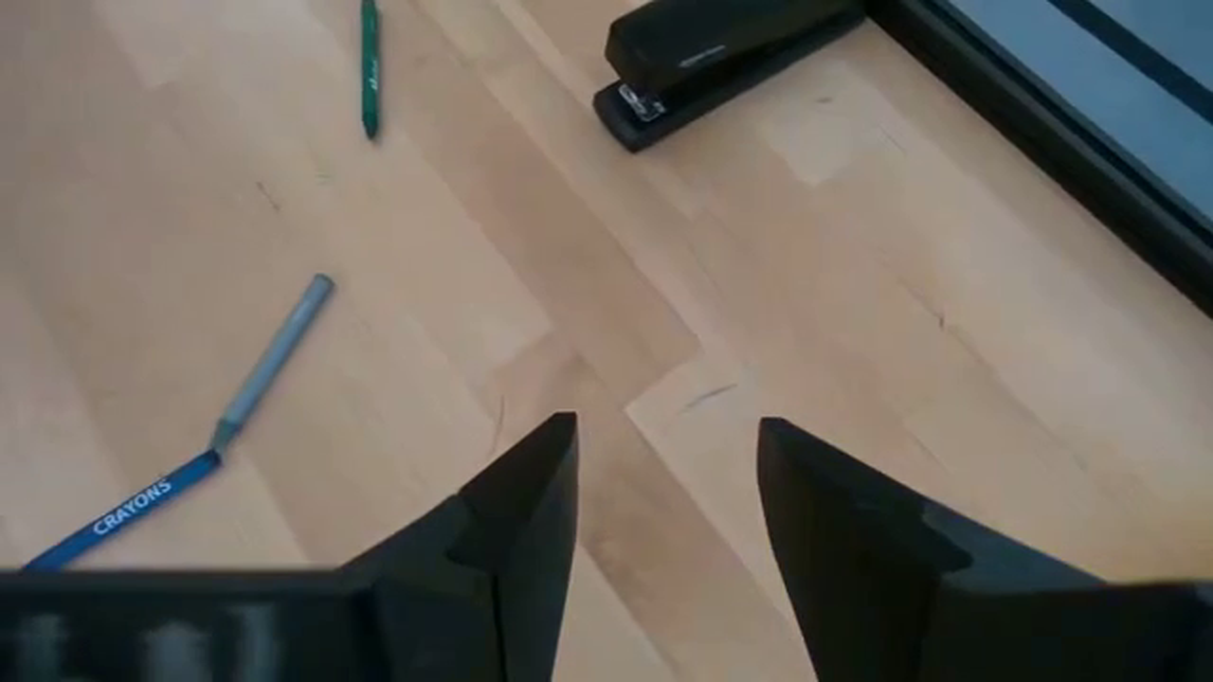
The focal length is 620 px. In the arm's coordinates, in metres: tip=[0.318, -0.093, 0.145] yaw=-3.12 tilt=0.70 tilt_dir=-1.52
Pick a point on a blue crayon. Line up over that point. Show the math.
Blue crayon: pixel (124, 510)
Where the gripper would land: (637, 507)
Error right in the picture ~ -0.211 m
Error up in the picture ~ -0.001 m
Picture right, in the arm's axes = (cos(yaw), sin(yaw)) = (cos(-3.12), sin(-3.12)) = (-1.000, -0.022)
Picture up, in the arm's axes = (-sin(yaw), cos(yaw)) = (0.022, -1.000)
Move = error right * picture right + error up * picture up = -0.211 * (-1.000, -0.022) + (-0.001) * (0.022, -1.000) = (0.211, 0.006) m
New position = tip + move = (0.318, -0.093) + (0.211, 0.006) = (0.529, -0.087) m
Distance to move = sqrt(0.211**2 + 0.006**2) = 0.211 m
Lined up to begin with (within 0.02 m)? 0.211 >= 0.02, so no
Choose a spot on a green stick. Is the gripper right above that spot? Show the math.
Green stick: pixel (366, 69)
Where the gripper would land: (637, 507)
Error right in the picture ~ -0.138 m
Error up in the picture ~ 0.221 m
Picture right, in the arm's axes = (cos(yaw), sin(yaw)) = (cos(-3.12), sin(-3.12)) = (-1.000, -0.022)
Picture up, in the arm's axes = (-sin(yaw), cos(yaw)) = (0.022, -1.000)
Move = error right * picture right + error up * picture up = -0.138 * (-1.000, -0.022) + 0.221 * (0.022, -1.000) = (0.143, -0.218) m
New position = tip + move = (0.318, -0.093) + (0.143, -0.218) = (0.461, -0.311) m
Distance to move = sqrt(0.143**2 + (-0.218)**2) = 0.261 m
Lined up (within 0.02 m)? 0.261 >= 0.02, so no
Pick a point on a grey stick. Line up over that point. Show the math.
Grey stick: pixel (275, 360)
Where the gripper would land: (637, 507)
Error right in the picture ~ -0.159 m
Error up in the picture ~ 0.062 m
Picture right, in the arm's axes = (cos(yaw), sin(yaw)) = (cos(-3.12), sin(-3.12)) = (-1.000, -0.022)
Picture up, in the arm's axes = (-sin(yaw), cos(yaw)) = (0.022, -1.000)
Move = error right * picture right + error up * picture up = -0.159 * (-1.000, -0.022) + 0.062 * (0.022, -1.000) = (0.160, -0.059) m
New position = tip + move = (0.318, -0.093) + (0.160, -0.059) = (0.478, -0.152) m
Distance to move = sqrt(0.160**2 + (-0.059)**2) = 0.171 m
Lined up to begin with (within 0.02 m)? 0.171 >= 0.02, so no
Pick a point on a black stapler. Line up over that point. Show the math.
Black stapler: pixel (730, 46)
Where the gripper would land: (637, 507)
Error right in the picture ~ 0.045 m
Error up in the picture ~ 0.202 m
Picture right, in the arm's axes = (cos(yaw), sin(yaw)) = (cos(-3.12), sin(-3.12)) = (-1.000, -0.022)
Picture up, in the arm's axes = (-sin(yaw), cos(yaw)) = (0.022, -1.000)
Move = error right * picture right + error up * picture up = 0.045 * (-1.000, -0.022) + 0.202 * (0.022, -1.000) = (-0.041, -0.203) m
New position = tip + move = (0.318, -0.093) + (-0.041, -0.203) = (0.277, -0.296) m
Distance to move = sqrt((-0.041)**2 + (-0.203)**2) = 0.207 m
Lined up to begin with (within 0.02 m)? 0.207 >= 0.02, so no
